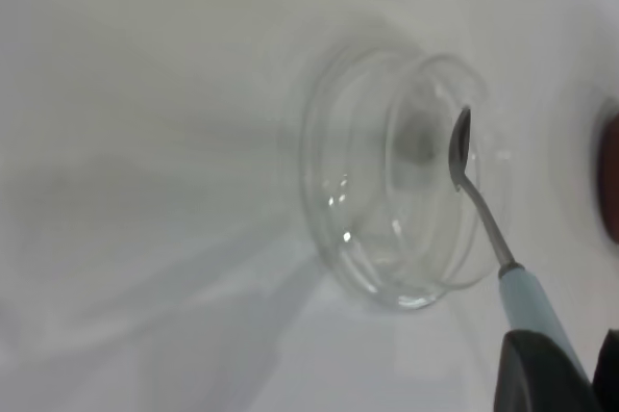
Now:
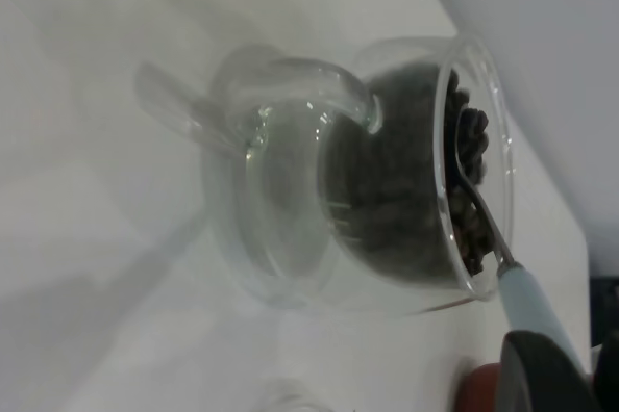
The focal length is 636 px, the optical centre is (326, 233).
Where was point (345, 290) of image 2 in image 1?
out of view
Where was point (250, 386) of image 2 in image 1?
[340, 7]
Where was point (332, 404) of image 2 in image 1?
[444, 71]
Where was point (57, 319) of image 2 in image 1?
out of view
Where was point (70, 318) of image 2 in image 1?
out of view
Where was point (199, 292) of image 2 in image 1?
out of view
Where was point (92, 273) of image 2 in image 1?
out of view
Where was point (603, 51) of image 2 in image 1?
out of view
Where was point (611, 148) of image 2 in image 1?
out of view
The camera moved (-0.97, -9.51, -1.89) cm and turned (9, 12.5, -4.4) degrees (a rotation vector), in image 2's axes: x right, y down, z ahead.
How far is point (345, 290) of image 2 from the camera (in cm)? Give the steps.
Same point in image 1: out of view, so can't triangulate
Depth ≈ 29.3 cm
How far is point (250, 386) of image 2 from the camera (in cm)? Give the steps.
Same point in image 1: (340, 7)
Lens distortion: small
Without the rotation = (340, 7) rotated by (-9, -12.5, 4.4) degrees = (215, 108)
Parallax in y = 108 - 386 = -278 px
Pixels from centre = 108 - 233 = -125 px
Depth = (focal length * move down - pixels from centre * move ahead) / parallax = (636 * (-9.51) - (-125) * (-1.89)) / (-278) = (-6048.36 - 236.25) / (-278) = -6284.61 / (-278) = 22.6 cm
